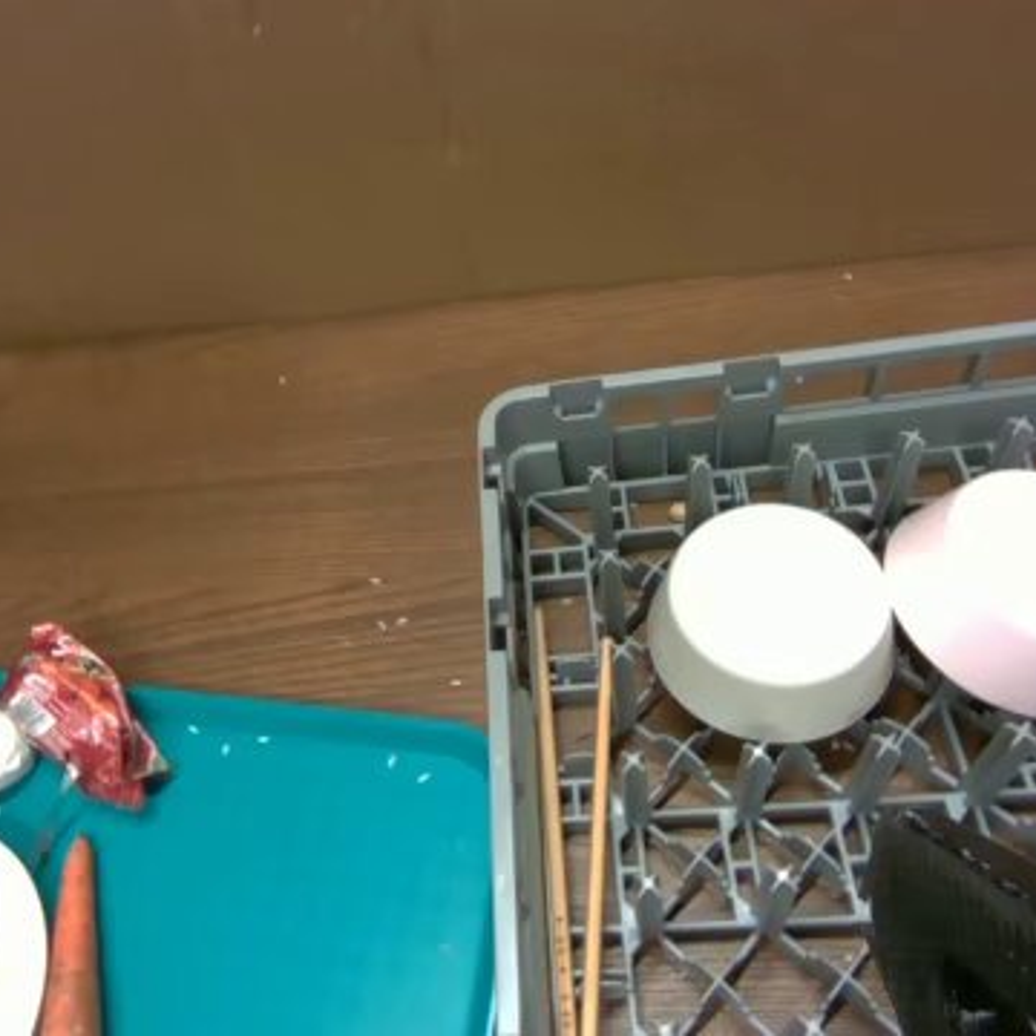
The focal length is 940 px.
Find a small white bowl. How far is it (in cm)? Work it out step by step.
Pixel: (772, 614)
Endpoints: (648, 623), (890, 623)
Size in the image = 890 - 648 = 242 px
True size ≈ 10.7 cm
Depth = focal length · true size / size in the image = 940 · 10.7 / 242 = 41.6 cm
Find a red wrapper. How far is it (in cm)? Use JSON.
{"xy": [64, 692], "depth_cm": 55.8}
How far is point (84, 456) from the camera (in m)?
0.72
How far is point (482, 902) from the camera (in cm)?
46.6
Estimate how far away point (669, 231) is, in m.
0.67
